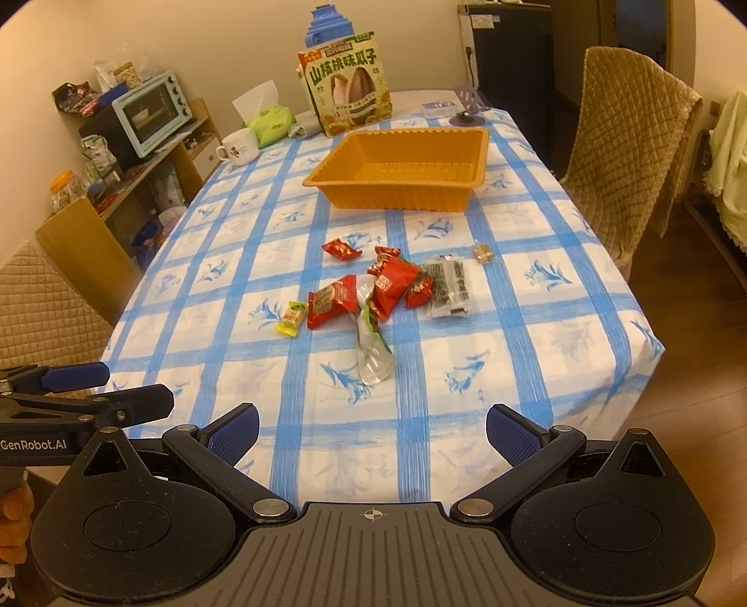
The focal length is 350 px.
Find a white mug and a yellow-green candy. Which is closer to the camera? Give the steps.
White mug: at (239, 147), depth ≈ 77.6 cm
Yellow-green candy: at (292, 318), depth ≈ 41.2 cm
Depths: 41.2 < 77.6
Closer: yellow-green candy
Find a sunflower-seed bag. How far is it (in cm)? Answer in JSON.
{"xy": [350, 84], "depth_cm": 70.5}
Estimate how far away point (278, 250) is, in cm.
52.5
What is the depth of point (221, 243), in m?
0.587
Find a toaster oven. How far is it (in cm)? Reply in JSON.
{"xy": [152, 111], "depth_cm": 110.0}
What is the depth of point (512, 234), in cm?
44.2
